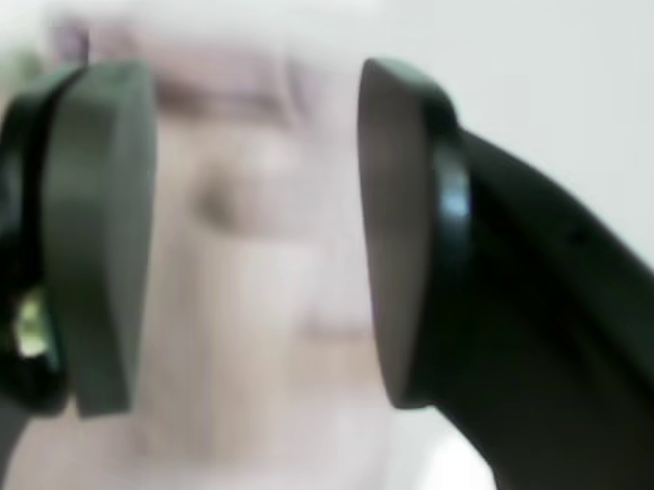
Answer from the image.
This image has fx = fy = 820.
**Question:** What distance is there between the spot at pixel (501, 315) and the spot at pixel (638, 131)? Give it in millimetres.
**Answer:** around 112 millimeters

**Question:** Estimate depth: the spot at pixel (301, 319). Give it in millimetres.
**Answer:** around 210 millimeters

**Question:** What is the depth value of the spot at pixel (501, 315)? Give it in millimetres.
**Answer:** around 85 millimeters

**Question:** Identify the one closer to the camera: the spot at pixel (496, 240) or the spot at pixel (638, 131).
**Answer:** the spot at pixel (496, 240)

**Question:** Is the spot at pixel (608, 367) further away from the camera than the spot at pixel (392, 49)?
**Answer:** no

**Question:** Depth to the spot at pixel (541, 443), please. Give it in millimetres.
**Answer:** around 81 millimeters

